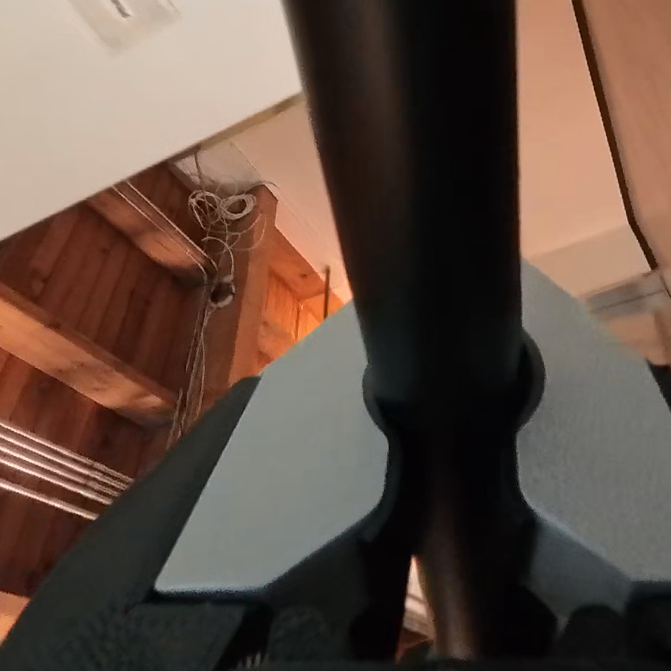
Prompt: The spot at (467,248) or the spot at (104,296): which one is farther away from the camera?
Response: spot at (104,296)

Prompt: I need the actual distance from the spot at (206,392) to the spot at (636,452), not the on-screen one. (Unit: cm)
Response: 385.9

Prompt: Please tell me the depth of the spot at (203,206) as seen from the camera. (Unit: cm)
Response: 496.4

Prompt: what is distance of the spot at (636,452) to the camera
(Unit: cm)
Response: 7.4

